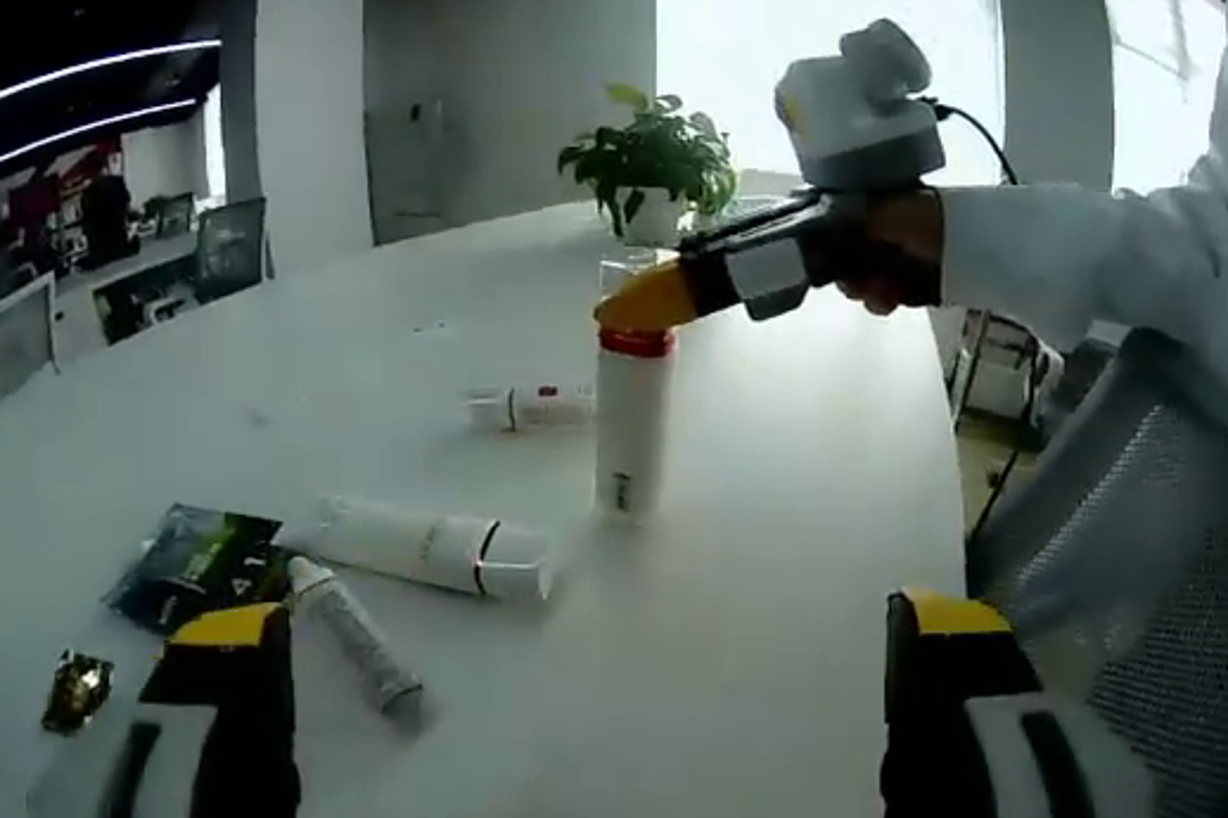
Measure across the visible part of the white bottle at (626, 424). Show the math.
True span ≈ 3.7 cm
Edges: (598, 423), (664, 426)
Span in the image = sqrt((664 - 598)^2 + (426 - 423)^2) = 66 px
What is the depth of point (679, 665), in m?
0.21
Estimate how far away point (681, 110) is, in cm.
104.3
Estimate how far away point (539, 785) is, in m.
0.15
